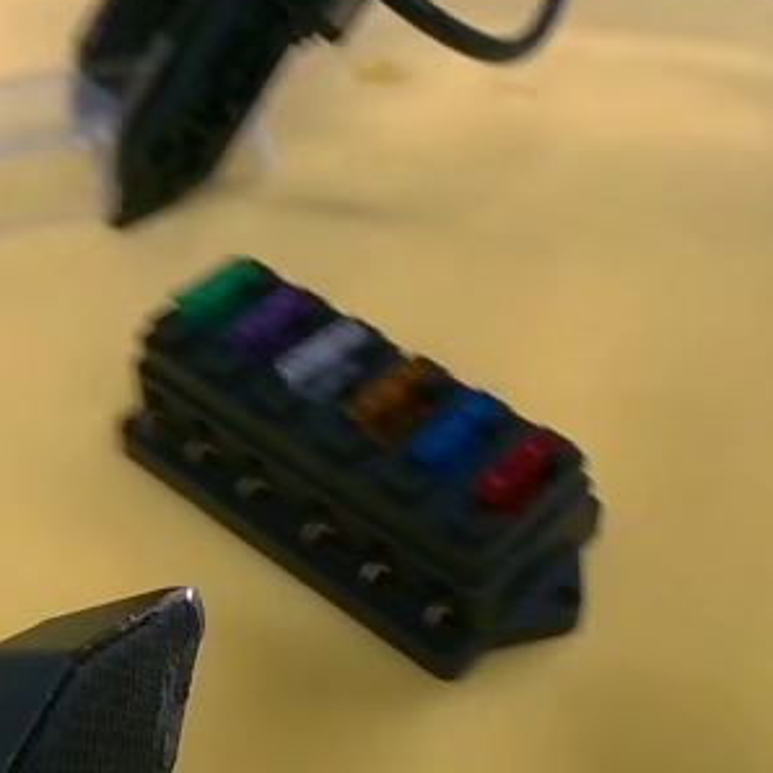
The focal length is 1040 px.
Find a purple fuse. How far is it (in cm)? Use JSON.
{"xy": [265, 330], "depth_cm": 21.0}
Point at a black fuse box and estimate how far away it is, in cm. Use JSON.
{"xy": [434, 512], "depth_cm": 18.6}
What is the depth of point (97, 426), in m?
0.24
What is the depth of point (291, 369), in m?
0.20
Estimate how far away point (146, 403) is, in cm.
22.1
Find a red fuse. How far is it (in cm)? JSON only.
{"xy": [509, 481], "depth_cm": 18.8}
